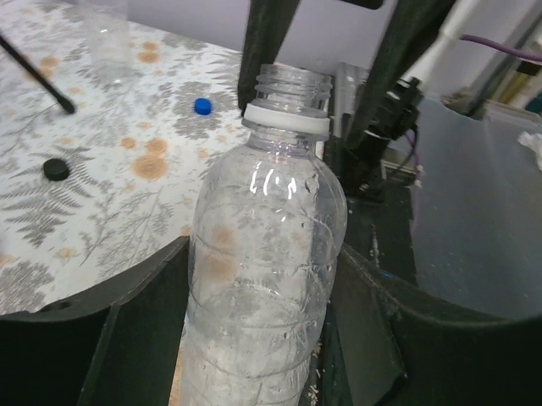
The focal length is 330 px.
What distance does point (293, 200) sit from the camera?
11.0 cm

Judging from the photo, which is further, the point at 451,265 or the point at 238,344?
the point at 451,265

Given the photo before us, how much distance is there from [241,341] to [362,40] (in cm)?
73.1

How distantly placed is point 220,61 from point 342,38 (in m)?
0.26

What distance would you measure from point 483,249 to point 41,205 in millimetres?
592

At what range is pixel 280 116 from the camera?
0.11 m

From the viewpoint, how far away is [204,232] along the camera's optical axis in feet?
0.39

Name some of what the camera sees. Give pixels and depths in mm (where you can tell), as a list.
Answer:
- black cap [56,169]: 401 mm
- clear bottle [271,211]

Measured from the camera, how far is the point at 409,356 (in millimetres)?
67

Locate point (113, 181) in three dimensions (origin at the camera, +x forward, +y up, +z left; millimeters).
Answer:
(421, 32, 193)

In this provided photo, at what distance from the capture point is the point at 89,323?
0.06 m

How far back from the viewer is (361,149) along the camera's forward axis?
1.691ft

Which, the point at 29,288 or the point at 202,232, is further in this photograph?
the point at 29,288

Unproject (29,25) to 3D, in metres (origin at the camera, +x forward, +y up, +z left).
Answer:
(0.597, 0.328, 0.428)

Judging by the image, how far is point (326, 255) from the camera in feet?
0.39

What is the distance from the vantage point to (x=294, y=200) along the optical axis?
0.11 meters

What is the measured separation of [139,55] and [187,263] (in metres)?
0.59

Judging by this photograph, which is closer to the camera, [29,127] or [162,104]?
[29,127]
